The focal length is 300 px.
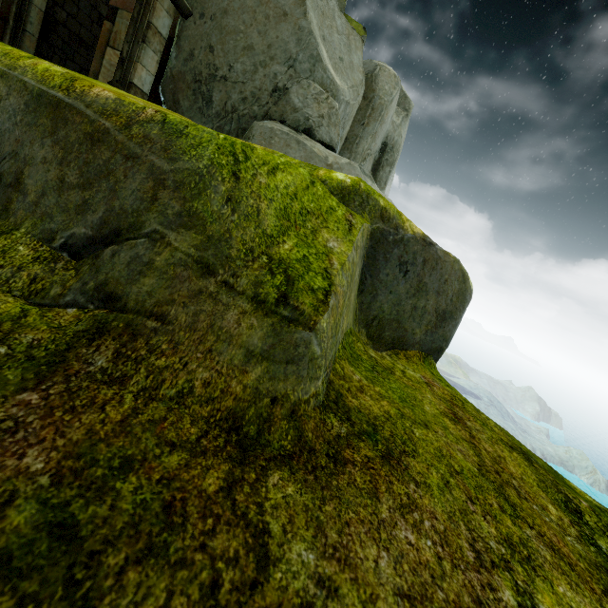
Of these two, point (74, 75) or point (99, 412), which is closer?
point (99, 412)

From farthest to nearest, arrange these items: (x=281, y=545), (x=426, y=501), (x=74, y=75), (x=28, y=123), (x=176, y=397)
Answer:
(x=74, y=75), (x=28, y=123), (x=426, y=501), (x=176, y=397), (x=281, y=545)

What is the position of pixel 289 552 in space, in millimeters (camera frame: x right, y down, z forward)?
(-35, 589, 721)

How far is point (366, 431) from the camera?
126 cm

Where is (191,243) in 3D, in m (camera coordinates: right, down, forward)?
(-0.43, -0.23, 1.17)

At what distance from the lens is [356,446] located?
1.15 m

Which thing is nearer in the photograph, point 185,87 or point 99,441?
point 99,441

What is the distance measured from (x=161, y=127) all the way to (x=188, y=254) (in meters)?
0.65

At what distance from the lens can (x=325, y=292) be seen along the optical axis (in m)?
1.28

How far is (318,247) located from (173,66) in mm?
9448

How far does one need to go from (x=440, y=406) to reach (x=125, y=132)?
7.73ft

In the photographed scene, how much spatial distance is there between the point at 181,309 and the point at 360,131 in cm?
1272

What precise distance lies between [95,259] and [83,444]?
0.72 m

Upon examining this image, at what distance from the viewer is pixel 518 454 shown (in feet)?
6.99

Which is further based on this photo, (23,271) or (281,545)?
(23,271)

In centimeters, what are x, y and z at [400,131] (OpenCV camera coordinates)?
(474, -848, 1495)

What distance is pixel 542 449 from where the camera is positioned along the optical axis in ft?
174

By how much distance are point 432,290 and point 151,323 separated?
262cm

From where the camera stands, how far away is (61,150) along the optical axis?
4.47 feet

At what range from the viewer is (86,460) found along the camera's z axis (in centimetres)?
69

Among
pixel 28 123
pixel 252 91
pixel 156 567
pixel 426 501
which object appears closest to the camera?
pixel 156 567

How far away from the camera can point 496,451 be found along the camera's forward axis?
1919 millimetres

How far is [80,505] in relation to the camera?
612 millimetres
